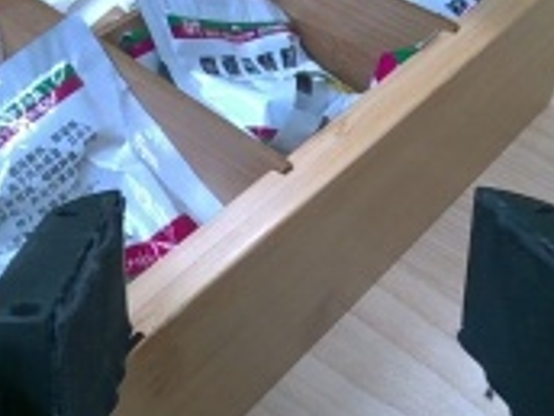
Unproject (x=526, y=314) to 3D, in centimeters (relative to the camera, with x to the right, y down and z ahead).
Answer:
(3.0, 1.3, 8.6)

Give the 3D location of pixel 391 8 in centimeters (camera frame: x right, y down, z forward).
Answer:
(3.2, -5.7, 20.1)

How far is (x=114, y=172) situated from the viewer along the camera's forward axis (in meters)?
0.179

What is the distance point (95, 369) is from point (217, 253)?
0.213ft

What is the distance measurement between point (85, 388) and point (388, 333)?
0.152 metres

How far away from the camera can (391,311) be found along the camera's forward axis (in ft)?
0.728

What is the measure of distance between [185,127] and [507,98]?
115mm

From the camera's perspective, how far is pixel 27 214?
164 mm

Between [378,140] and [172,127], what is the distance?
0.053m

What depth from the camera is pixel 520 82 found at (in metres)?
0.234

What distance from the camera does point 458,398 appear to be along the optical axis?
0.669ft

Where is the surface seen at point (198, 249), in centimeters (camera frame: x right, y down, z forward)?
(-1.6, 0.9, 14.5)

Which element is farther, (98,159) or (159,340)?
(98,159)

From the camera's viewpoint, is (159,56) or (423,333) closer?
(159,56)

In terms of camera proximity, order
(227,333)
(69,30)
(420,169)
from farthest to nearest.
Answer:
(420,169), (69,30), (227,333)

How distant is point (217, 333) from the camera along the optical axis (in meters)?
0.155

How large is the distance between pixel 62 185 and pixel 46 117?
0.017 meters

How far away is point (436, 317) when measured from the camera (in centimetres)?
22.1

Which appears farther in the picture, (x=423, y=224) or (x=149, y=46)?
(x=423, y=224)

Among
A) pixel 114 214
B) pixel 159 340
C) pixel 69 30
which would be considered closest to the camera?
pixel 114 214

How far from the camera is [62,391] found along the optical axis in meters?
0.069

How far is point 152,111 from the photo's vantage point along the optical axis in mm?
184

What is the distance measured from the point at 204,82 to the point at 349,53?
0.185 feet
